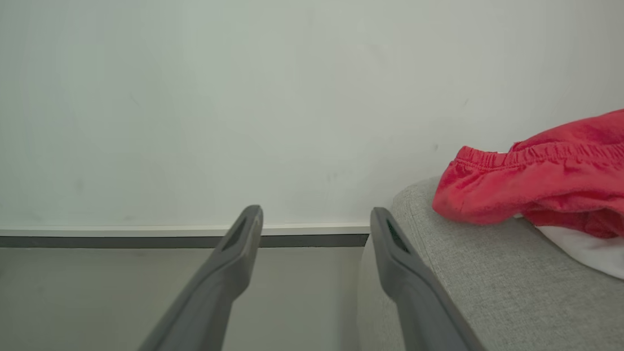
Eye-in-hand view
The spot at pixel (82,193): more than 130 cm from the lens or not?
No

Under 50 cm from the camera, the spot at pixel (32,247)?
No

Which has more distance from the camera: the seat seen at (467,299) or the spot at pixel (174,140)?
Probably the spot at pixel (174,140).

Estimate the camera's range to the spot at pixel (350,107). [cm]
That's 48.7 cm.

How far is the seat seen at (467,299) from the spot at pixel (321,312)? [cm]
About 39.3 cm, straight-line.

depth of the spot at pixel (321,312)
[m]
0.507 m.

